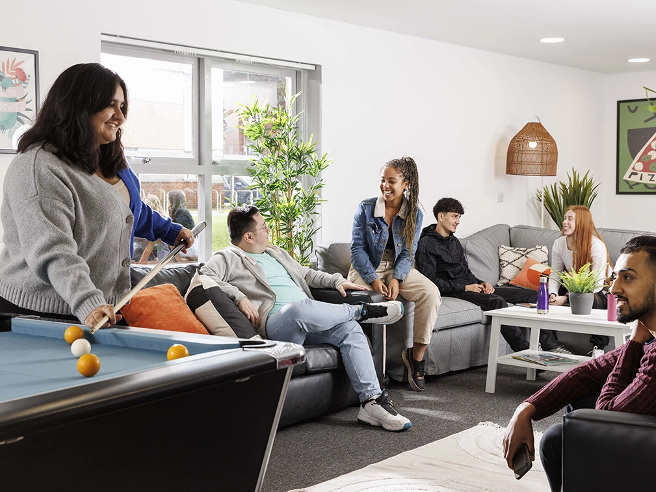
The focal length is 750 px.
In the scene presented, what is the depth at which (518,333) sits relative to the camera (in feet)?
16.8

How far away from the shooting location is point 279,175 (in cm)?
489

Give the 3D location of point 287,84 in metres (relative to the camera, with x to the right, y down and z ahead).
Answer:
(-0.29, -1.17, 5.44)

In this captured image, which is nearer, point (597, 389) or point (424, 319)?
point (597, 389)

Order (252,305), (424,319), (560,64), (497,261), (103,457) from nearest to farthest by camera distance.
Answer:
(103,457), (252,305), (424,319), (497,261), (560,64)

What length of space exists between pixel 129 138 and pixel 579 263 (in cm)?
315

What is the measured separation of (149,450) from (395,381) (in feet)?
10.4

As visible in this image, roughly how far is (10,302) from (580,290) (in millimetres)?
3109

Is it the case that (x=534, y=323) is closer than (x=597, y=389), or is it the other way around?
(x=597, y=389)

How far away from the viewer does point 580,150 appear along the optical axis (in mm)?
7834

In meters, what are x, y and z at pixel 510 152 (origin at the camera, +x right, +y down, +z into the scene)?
(1.67, -0.86, 6.85)

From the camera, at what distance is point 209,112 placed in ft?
16.3

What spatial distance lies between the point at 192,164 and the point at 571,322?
2.56 m

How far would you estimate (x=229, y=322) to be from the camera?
11.5 feet

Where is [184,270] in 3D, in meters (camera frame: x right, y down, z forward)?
(-0.77, 0.13, 4.06)

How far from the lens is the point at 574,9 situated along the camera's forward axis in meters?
5.07

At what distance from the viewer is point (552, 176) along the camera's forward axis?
23.7 feet

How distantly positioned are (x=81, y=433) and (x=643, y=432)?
120 cm

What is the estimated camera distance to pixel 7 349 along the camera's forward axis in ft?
6.61

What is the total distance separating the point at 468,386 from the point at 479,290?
96cm

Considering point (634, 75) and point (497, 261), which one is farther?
point (634, 75)

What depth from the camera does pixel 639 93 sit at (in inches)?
311

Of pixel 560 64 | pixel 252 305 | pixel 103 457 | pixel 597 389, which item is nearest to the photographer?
pixel 103 457
